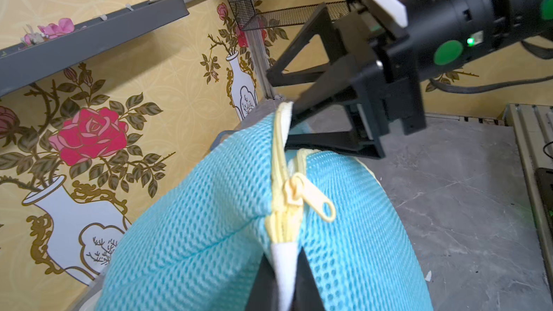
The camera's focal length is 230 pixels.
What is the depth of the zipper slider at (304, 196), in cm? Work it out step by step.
True size ≈ 2.6 cm
Edges: (287, 180), (330, 222)
Size in pixels = sqrt((330 - 287)^2 + (222 - 180)^2) = 60 px
Distance from the camera = focal length * true size / size in pixels = 230 * 2.6 / 60 = 10.0 cm
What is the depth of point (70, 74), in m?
0.44
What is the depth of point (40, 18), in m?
0.40
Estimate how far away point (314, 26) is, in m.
0.20
